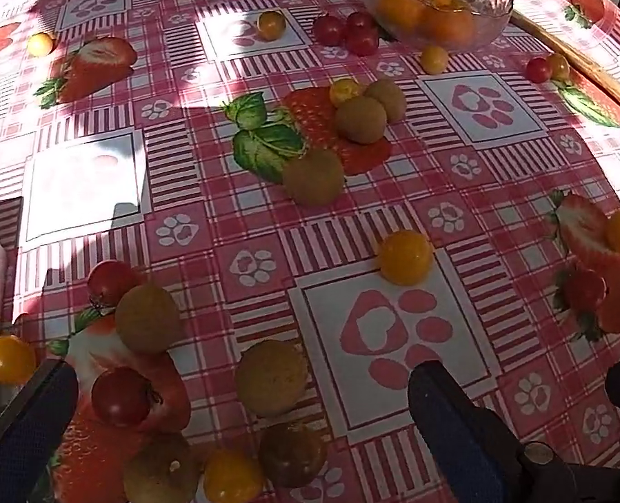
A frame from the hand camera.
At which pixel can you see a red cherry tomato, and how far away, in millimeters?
x=121, y=397, 130 millimetres
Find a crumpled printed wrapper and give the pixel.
I'd need a view that shows the crumpled printed wrapper, and this one doesn't.
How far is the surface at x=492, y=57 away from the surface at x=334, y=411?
285 millimetres or so.
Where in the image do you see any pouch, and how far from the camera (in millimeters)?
No pouch in view, so I can't say.
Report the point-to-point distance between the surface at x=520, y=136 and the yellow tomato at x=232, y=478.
It's about 244 millimetres.
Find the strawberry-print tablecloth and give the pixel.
x=375, y=254
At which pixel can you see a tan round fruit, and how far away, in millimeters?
x=272, y=375, 137 millimetres
